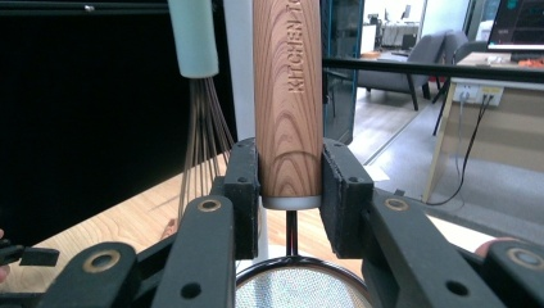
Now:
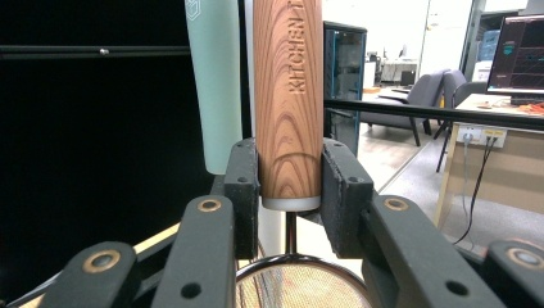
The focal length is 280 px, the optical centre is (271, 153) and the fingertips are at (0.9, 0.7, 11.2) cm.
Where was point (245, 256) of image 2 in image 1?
[199, 93]
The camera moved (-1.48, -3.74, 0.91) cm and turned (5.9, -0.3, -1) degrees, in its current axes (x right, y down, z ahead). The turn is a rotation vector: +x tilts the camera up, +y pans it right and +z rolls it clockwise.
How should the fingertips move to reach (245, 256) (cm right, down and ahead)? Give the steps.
In image 1: (199, 93)
Lens distortion: small
Corrected for the turn = (199, 93) rotated by (-5.9, 0.3, 1) degrees = (203, 121)
Disparity in y = 121 − 256 = -135 px
Pixels from centre = 121 − 153 = -32 px
Depth = (focal length × move down − pixels from centre × move ahead) ÷ disparity = (280 × (-3.74) − (-32) × 0.91) ÷ (-135) = (-1047.2 − (-29.12)) ÷ (-135) = -1018.08 ÷ (-135) = 7.5 cm
Right of the camera = (x − centre x) × depth ÷ focal length = (245 − 271) × 7.5 ÷ 280 = -0.7 cm
Down from the camera = (y − centre y) × depth ÷ focal length = (256 − 153) × 7.5 ÷ 280 = 2.8 cm
From the fingertips = (right, down, depth) − fingertips = (-0.7, 2.8, 7.5) − (0.9, 0.7, 11.2) = (-1.6, 2.1, -3.7) cm
If I closed now, would that point be between the fingertips? maybe
